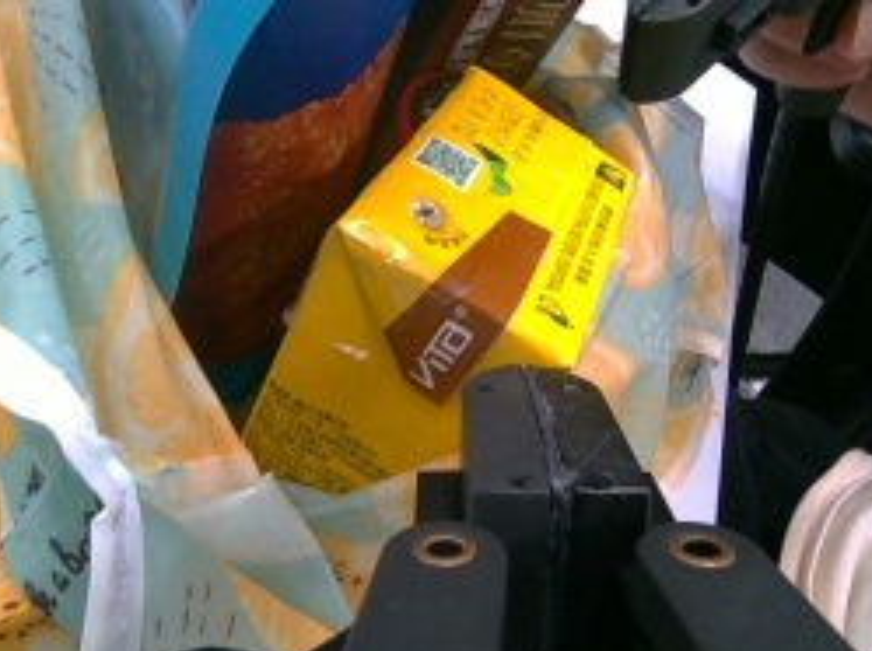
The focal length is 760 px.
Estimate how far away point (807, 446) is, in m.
0.382
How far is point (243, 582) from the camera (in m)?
0.109
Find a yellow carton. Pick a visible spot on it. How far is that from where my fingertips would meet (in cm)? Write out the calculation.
Where the fingertips would meet: at (516, 464), depth ~ 11.2 cm
Yellow carton: at (467, 253), depth ~ 11.3 cm
Forward = object depth - fingertip depth = 11.3 - 11.2 = 0.1 cm
Right of the fingertips ~ -0.7 cm
Down from the fingertips ~ -3.1 cm
Distance = sqrt(forward**2 + right**2 + down**2) = sqrt(0.1**2 + (-0.7)**2 + (-3.1)**2) = 3.2 cm
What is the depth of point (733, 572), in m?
0.068
